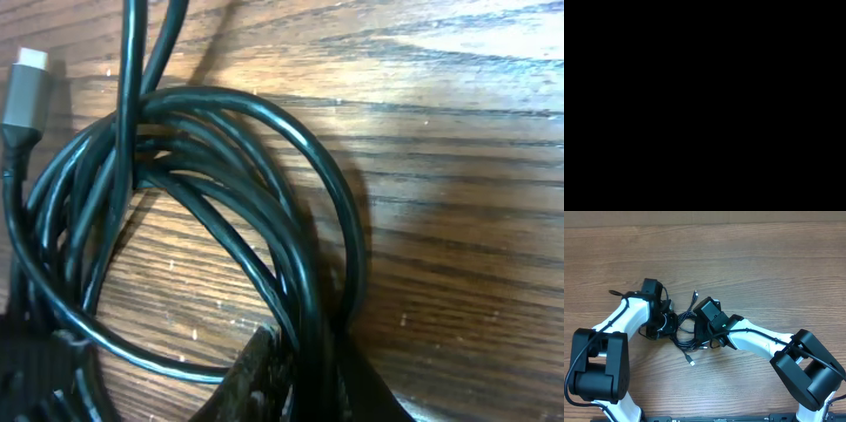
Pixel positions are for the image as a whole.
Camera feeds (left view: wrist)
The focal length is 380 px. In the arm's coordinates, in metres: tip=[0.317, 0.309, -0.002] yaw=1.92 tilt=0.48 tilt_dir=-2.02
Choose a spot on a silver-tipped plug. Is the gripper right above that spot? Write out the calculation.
Silver-tipped plug: at (27, 87)
Where the gripper would land: (313, 349)
Gap right in the picture ≈ -0.098 m
Gap up in the picture ≈ 0.071 m
Picture right, in the arm's axes = (cos(yaw), sin(yaw)) = (cos(1.92), sin(1.92)) = (-0.342, 0.940)
Picture up, in the arm's axes = (-sin(yaw), cos(yaw)) = (-0.940, -0.342)
Move = gap right × picture right + gap up × picture up = -0.098 × (-0.342, 0.940) + 0.071 × (-0.940, -0.342) = (-0.033, -0.116) m
Goal = tip + move = (0.317, 0.309) + (-0.033, -0.116) = (0.284, 0.193) m
Distance to move = √((-0.033)² + (-0.116)²) = 0.121 m
Lined up (within 0.02 m)? 0.121 ≥ 0.02, so no
